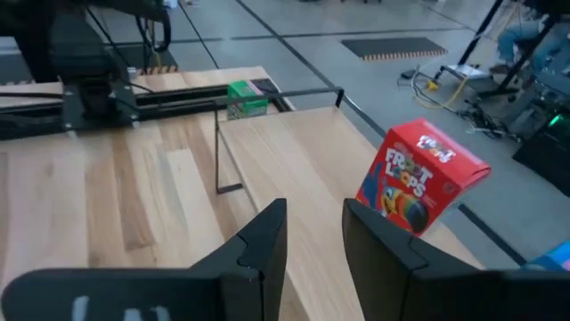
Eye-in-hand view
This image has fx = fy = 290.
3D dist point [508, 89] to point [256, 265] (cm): 363
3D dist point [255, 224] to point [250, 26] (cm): 353
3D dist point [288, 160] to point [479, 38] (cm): 356
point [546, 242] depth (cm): 166
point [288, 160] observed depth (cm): 36
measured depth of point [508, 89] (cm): 285
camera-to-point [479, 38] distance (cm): 300
